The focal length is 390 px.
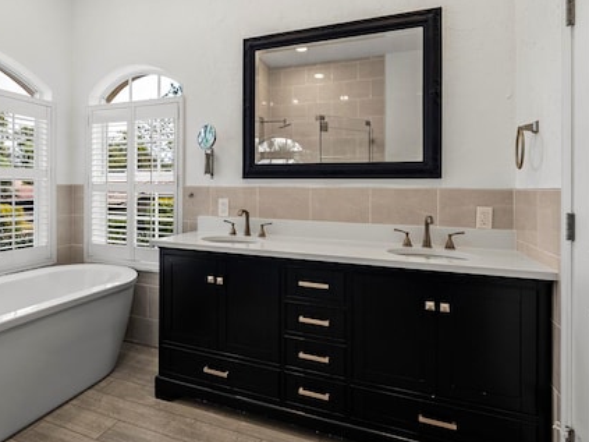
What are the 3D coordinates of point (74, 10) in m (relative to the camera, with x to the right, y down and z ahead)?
(-1.95, -1.86, 3.10)

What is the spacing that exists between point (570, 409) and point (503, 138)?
51.2 inches

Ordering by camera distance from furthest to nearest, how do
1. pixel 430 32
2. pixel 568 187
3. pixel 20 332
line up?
1. pixel 430 32
2. pixel 20 332
3. pixel 568 187

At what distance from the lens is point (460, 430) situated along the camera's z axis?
6.29 ft

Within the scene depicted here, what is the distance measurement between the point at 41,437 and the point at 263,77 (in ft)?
8.06

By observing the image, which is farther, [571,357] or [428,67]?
[428,67]

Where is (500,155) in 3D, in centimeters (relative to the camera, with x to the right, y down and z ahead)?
(111, -37, 228)

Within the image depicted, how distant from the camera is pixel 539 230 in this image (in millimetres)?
1901

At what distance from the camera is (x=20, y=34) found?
267 cm

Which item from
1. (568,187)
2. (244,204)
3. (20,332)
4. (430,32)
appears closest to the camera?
(568,187)

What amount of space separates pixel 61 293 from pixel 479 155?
3.08m

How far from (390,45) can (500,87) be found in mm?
652

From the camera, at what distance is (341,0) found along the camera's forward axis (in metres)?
2.46

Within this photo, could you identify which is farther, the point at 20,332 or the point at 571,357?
the point at 20,332

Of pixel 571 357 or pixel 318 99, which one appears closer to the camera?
pixel 571 357

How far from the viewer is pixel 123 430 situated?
2.08 metres

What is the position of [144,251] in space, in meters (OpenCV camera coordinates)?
(-1.23, 0.24, 3.09)

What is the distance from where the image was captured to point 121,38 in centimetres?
299

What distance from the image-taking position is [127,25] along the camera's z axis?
2.97 metres

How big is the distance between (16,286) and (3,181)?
797 mm

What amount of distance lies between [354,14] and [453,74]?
72cm

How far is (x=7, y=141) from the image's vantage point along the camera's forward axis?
108 inches

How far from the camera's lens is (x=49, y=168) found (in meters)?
3.08
